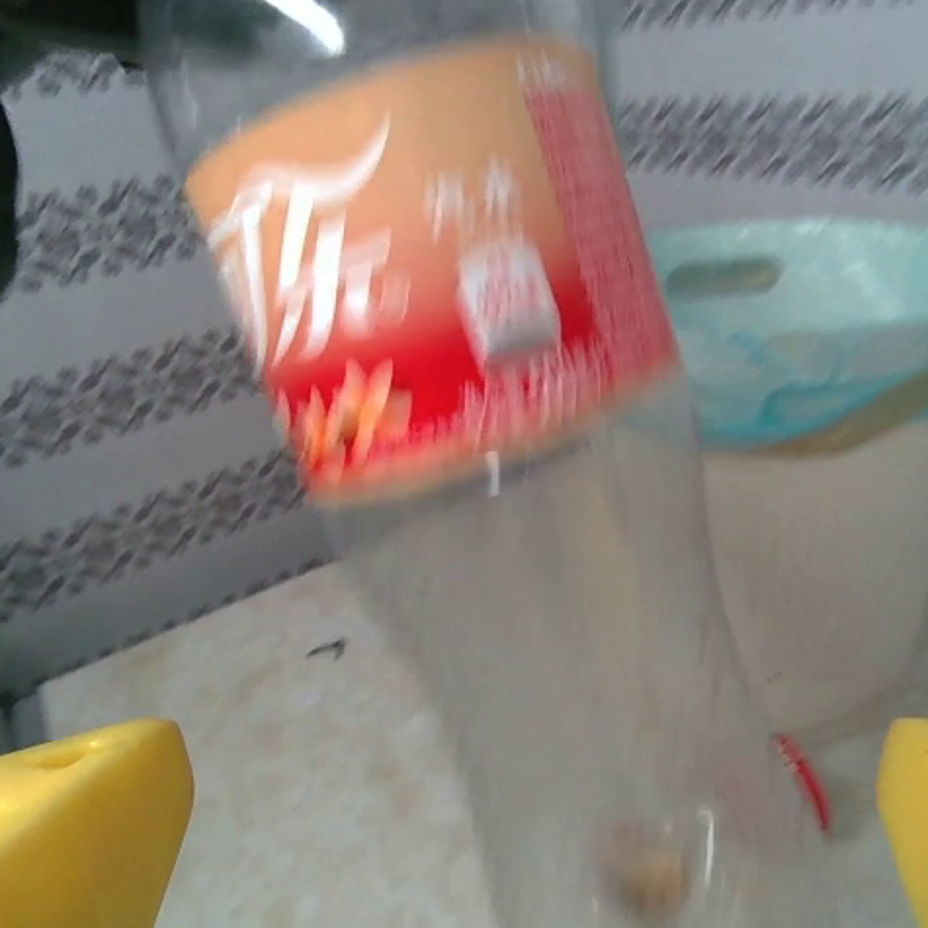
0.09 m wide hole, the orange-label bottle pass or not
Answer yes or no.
yes

